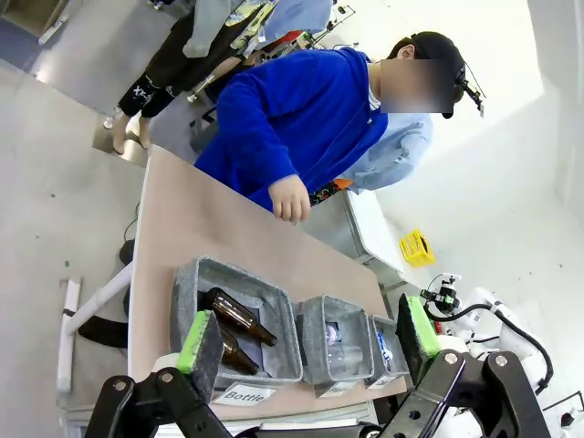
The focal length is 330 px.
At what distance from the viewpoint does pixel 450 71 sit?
758 mm

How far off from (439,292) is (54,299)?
159.7 cm

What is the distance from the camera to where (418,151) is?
1.382 m

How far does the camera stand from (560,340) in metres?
2.544

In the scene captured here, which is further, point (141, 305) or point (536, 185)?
point (536, 185)

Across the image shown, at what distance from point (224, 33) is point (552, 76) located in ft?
7.551

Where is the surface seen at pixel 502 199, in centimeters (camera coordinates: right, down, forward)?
(221.5, -26.4, 301.3)

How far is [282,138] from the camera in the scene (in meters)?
0.909

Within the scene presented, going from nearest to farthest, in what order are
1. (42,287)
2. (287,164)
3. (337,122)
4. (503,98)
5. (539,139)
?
(287,164)
(337,122)
(42,287)
(503,98)
(539,139)

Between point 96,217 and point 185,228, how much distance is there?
1.105 m

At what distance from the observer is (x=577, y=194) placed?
239.0 cm

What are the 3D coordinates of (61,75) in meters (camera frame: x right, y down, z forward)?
(-1.452, -0.934, 1.555)

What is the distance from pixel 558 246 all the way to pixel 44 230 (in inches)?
174.97

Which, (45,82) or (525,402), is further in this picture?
(45,82)

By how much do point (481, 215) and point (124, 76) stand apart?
145.07 inches

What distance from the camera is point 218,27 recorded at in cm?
124.3

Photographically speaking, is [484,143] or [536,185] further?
[536,185]

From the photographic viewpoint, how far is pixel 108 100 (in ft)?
6.024

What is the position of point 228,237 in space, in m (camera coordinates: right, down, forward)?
(-0.160, 0.033, 0.811)

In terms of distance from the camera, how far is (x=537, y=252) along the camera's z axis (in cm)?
303.2

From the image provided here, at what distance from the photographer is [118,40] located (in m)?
2.151

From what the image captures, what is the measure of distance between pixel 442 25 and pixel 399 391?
225.8 cm

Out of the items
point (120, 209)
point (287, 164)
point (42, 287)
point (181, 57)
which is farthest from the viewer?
point (120, 209)
